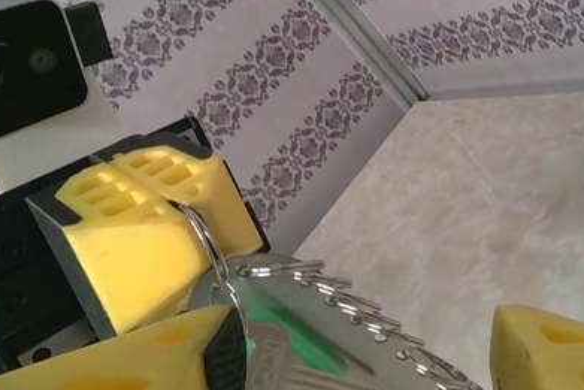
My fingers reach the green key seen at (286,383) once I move 2.1 cm left, 5.8 cm down and 3.8 cm forward.
